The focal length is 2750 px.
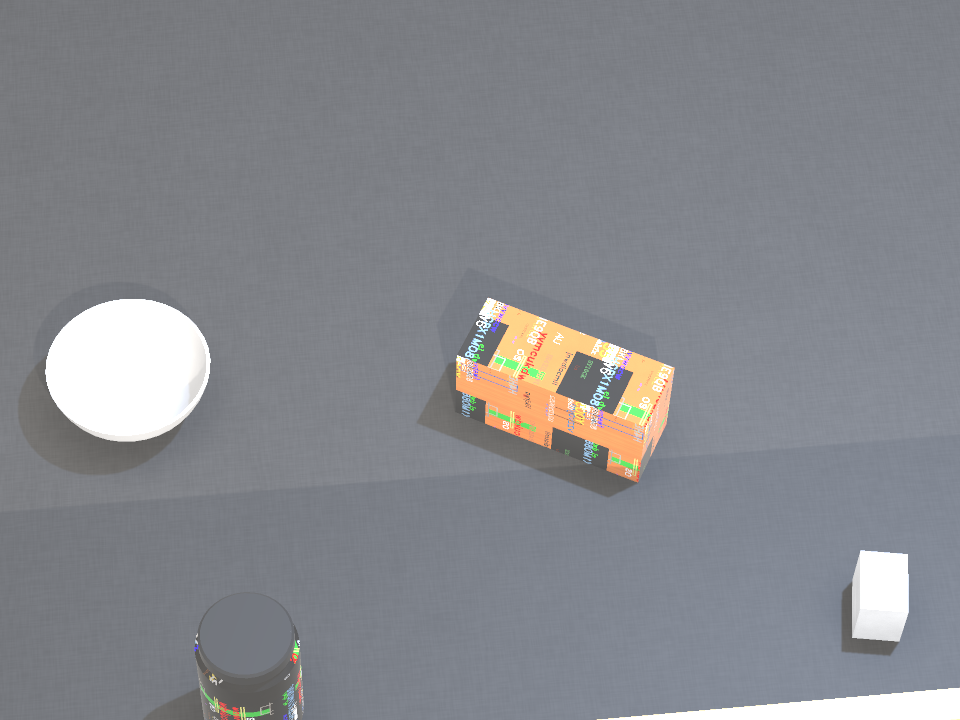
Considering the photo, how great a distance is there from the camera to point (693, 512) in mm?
2267

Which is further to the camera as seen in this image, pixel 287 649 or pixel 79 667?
pixel 79 667

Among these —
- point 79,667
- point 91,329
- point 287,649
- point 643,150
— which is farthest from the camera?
point 643,150

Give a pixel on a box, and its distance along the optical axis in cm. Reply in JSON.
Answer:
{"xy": [563, 389], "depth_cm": 222.6}

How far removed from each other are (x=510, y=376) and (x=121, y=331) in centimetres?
34.2

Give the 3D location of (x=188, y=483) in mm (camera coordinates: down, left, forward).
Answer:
(102, 241, 2271)

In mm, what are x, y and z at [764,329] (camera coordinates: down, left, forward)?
(-26, -245, 2370)

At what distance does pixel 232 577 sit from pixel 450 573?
0.578ft

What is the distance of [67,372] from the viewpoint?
7.547 feet

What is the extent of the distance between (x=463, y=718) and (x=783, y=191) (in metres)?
0.594

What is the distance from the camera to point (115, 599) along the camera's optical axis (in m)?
2.210

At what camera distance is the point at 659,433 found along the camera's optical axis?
7.528 feet

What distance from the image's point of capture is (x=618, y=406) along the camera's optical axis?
7.277 ft

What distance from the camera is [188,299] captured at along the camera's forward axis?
2.373 metres

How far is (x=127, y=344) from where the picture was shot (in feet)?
7.643

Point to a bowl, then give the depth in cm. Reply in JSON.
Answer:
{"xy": [128, 369], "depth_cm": 232.7}

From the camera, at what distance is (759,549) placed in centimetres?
224.9

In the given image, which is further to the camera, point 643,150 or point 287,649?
point 643,150

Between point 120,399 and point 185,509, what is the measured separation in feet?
0.394
